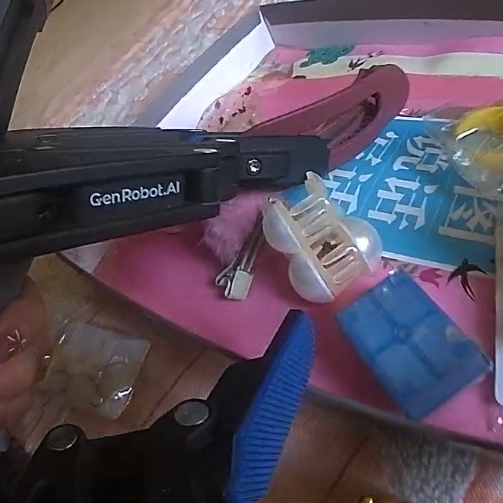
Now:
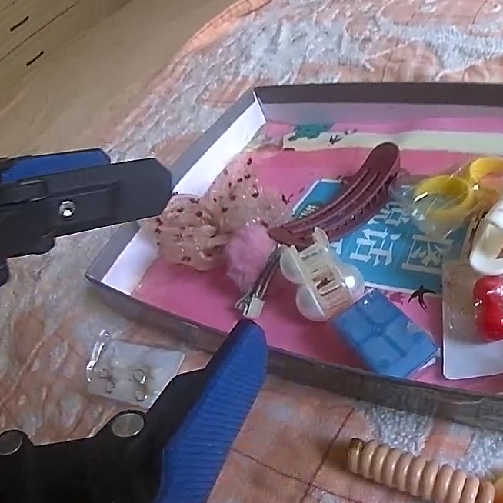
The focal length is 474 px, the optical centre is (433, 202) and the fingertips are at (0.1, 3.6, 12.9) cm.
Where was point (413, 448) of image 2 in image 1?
out of view
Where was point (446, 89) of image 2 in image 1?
[496, 0]
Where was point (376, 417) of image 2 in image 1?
[395, 454]
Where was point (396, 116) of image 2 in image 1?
[433, 36]
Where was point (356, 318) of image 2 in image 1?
[371, 315]
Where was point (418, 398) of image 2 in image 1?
[454, 434]
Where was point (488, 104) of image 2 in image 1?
out of view
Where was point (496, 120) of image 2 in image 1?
out of view
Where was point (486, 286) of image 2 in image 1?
out of view
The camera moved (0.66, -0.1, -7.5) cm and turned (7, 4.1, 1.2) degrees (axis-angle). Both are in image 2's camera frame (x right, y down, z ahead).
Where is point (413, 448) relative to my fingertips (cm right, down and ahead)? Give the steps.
Same point in image 1: out of view, so can't triangulate
Depth: about 18.5 cm
Right of the camera: about -0.9 cm
Down from the camera: about 10.6 cm
From the fingertips = (right, down, depth) - fingertips = (-0.9, 10.6, 18.5) - (0.1, 3.6, 12.9) = (-1.0, 7.0, 5.6) cm
Between the fingers? no
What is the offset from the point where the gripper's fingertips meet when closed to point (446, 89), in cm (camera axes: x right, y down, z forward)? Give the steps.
Same point in image 1: (496, 0)
Lens distortion: too large to triangulate
Depth: about 34.4 cm
Right of the camera: about 1.0 cm
Down from the camera: about -8.4 cm
From the fingertips = (right, down, depth) - fingertips = (1.0, -8.4, 34.4) - (0.1, 3.6, 12.9) = (0.9, -12.0, 21.5) cm
Between the fingers? no
